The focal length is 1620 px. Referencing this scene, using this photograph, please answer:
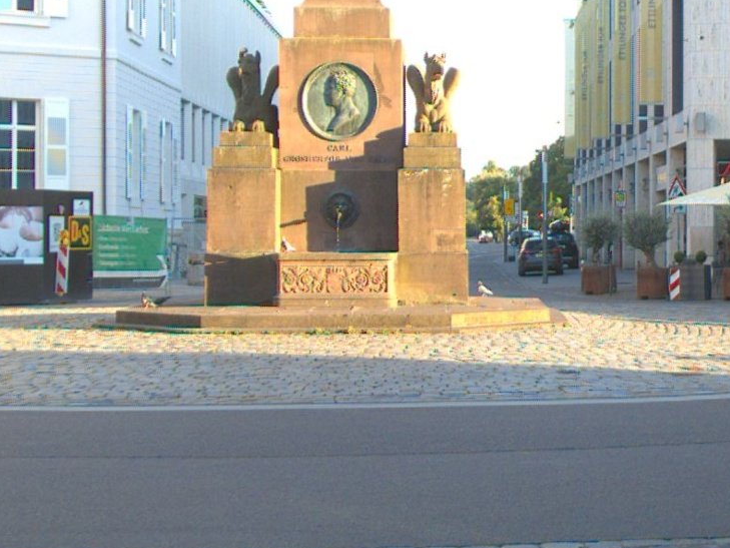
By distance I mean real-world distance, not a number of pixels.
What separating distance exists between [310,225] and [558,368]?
747 cm

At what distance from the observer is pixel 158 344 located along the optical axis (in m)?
20.1

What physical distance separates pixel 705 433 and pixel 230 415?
384cm

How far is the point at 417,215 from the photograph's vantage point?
894 inches

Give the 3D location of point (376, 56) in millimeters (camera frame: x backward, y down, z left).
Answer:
(-23248, -2957, -153)

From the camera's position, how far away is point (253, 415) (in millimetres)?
13090

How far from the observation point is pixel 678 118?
49.2m

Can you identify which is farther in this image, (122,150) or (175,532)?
(122,150)

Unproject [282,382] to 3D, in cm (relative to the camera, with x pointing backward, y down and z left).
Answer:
(-1537, 96, 75)

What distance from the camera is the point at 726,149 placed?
54.4m

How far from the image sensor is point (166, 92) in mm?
57996

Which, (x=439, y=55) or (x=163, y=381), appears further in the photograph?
(x=439, y=55)

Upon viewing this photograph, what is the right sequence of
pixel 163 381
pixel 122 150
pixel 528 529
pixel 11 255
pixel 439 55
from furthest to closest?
pixel 122 150
pixel 11 255
pixel 439 55
pixel 163 381
pixel 528 529

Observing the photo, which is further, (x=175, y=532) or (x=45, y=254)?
(x=45, y=254)

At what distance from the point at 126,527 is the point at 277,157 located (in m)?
14.8

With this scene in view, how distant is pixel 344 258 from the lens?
2227 cm

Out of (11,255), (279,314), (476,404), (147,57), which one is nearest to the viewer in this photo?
(476,404)

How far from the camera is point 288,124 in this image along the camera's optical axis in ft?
76.7

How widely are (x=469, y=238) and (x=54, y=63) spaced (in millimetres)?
29086

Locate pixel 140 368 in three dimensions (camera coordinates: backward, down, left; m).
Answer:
(-17.21, 0.91, 2.27)

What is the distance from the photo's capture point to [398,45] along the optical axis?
23200 millimetres

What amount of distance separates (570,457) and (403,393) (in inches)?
157

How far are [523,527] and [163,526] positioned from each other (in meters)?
1.85
